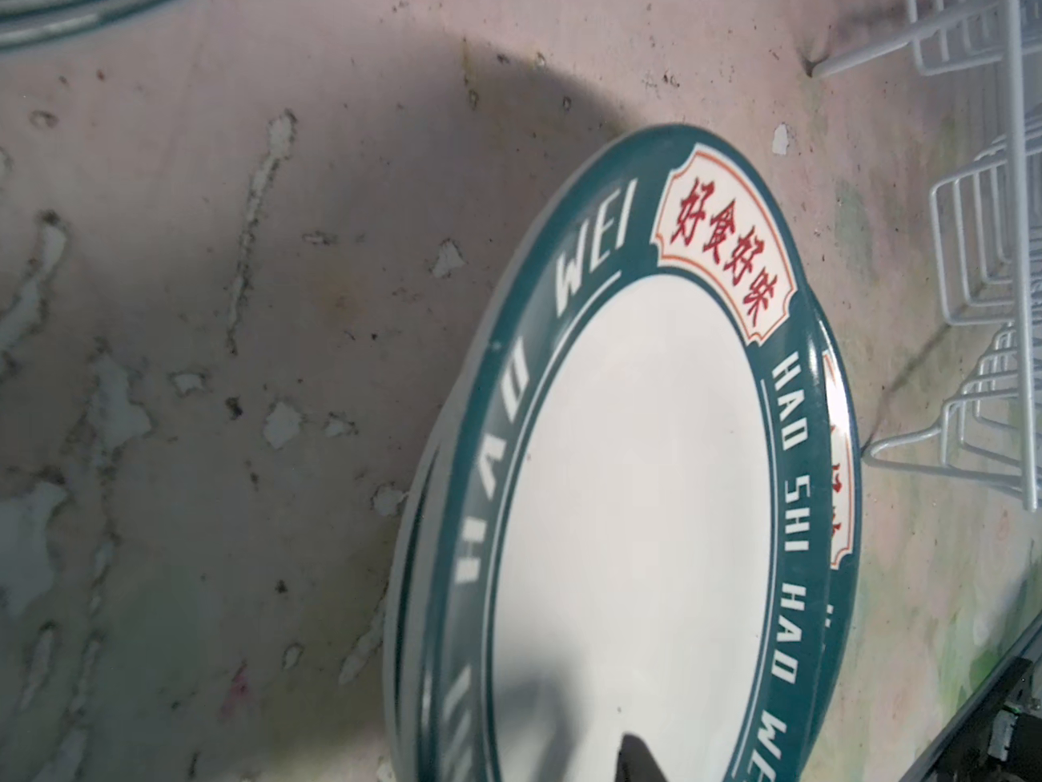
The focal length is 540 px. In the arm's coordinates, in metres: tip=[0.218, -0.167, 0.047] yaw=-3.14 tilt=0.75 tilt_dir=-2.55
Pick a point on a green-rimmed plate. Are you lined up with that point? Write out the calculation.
Green-rimmed plate: at (628, 591)
Where the gripper would land if it went straight down: (494, 734)
Error right in the image ≈ 0.045 m
Error up in the image ≈ 0.014 m
Image right, in the arm's axes = (cos(yaw), sin(yaw)) = (cos(-3.14), sin(-3.14)) = (-1.000, -0.002)
Image up, in the arm's axes = (-sin(yaw), cos(yaw)) = (0.002, -1.000)
Move = error right * image right + error up * image up = 0.045 * (-1.000, -0.002) + 0.014 * (0.002, -1.000) = (-0.045, -0.014) m
New position = tip + move = (0.218, -0.167) + (-0.045, -0.014) = (0.173, -0.181) m
Length of the move = sqrt((-0.045)^2 + (-0.014)^2) = 0.047 m
Lined up (within 0.02 m)? 0.047 >= 0.02, so no
